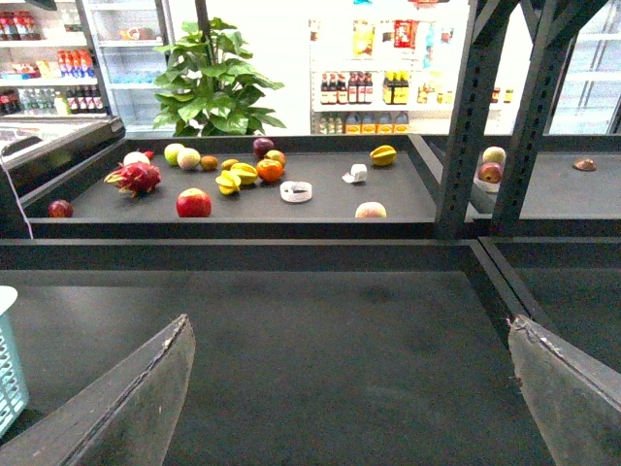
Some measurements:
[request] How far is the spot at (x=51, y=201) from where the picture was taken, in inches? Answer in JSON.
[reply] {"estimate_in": 45.2}
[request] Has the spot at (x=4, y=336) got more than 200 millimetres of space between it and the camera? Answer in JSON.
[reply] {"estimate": true}
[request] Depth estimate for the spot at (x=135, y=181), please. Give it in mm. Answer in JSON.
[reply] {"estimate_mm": 1225}
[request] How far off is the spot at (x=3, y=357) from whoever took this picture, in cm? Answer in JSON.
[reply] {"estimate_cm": 48.1}
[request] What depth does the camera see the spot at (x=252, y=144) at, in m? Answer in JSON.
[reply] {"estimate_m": 1.616}
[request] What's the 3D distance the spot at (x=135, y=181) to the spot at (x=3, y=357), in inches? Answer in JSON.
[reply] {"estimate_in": 32.8}
